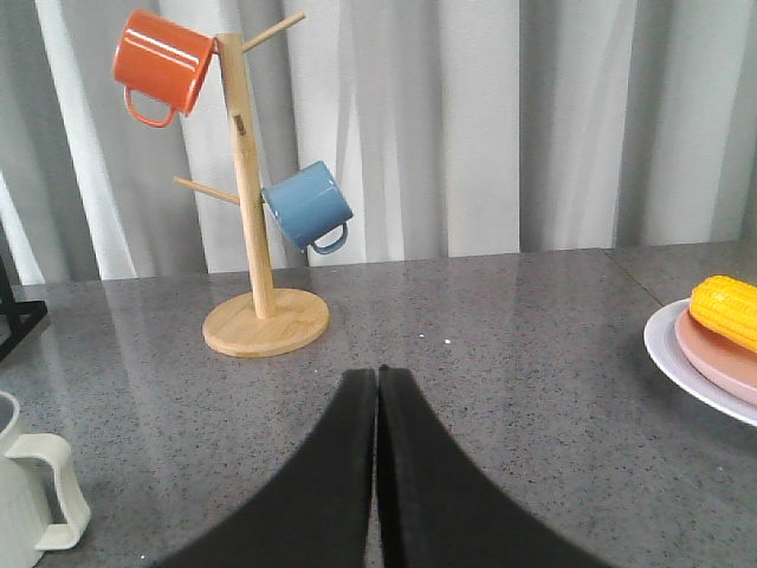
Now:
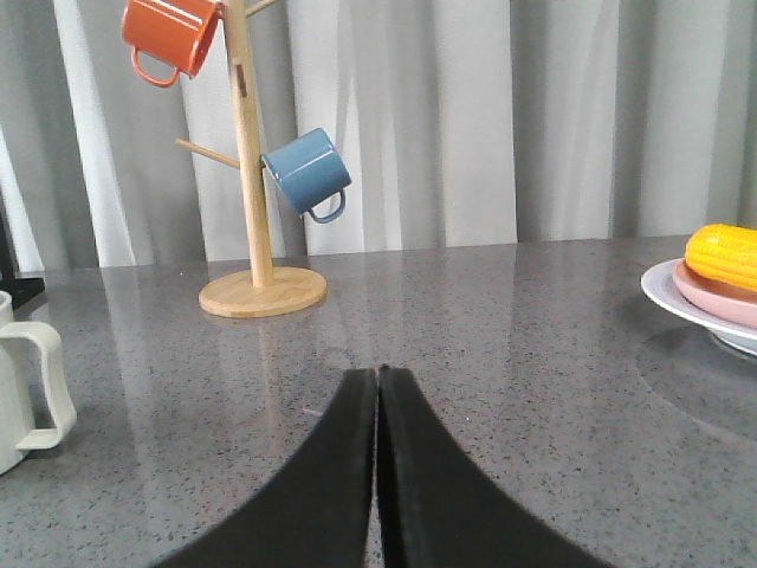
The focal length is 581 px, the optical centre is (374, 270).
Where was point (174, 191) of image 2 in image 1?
[172, 200]
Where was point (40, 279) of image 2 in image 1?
[42, 302]
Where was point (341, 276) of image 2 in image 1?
[343, 297]
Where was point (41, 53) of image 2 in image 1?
[27, 64]
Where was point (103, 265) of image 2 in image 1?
[104, 278]
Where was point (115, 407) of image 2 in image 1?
[127, 483]
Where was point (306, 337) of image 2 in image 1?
[311, 387]
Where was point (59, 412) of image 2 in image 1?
[74, 517]
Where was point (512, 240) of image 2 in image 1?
[515, 250]
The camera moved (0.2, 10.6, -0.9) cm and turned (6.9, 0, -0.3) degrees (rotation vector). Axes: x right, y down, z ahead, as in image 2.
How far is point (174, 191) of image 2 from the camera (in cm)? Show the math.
Same point in image 1: (172, 200)
Lens distortion: small
Without the rotation = (172, 200) rotated by (-6.9, 0, 0.3) degrees = (174, 269)
Shift in y = 269 - 191 = 78 px
Pixels from centre = 269 - 270 = -1 px
Depth = (focal length * move down - pixels from centre * move ahead) / shift = (581 * 10.6 - (-1) * (-0.9)) / 78 = (6158.6 - 0.9) / 78 = 6157.7 / 78 = 78.9 cm
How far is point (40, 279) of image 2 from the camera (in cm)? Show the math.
Same point in image 1: (42, 302)
Lens distortion: small
Without the rotation = (42, 302) rotated by (-6.9, 0, 0.3) degrees = (37, 371)
Shift in y = 371 - 279 = 92 px
Pixels from centre = 371 - 270 = 101 px
Depth = (focal length * move down - pixels from centre * move ahead) / shift = (581 * 10.6 - 101 * (-0.9)) / 92 = (6158.6 - (-90.9)) / 92 = 6249.5 / 92 = 67.9 cm
